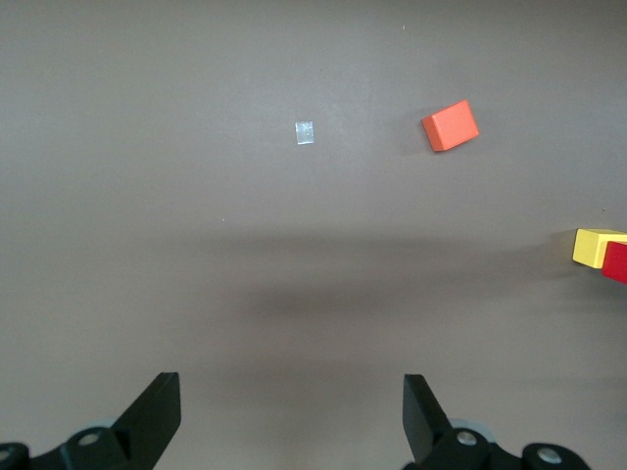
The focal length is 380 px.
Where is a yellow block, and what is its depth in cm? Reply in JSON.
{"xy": [591, 240], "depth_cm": 53.7}
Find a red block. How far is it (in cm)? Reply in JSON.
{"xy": [452, 126], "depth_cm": 49.0}
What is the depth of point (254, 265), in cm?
57.5
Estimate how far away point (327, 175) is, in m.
0.549
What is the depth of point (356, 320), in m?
0.591
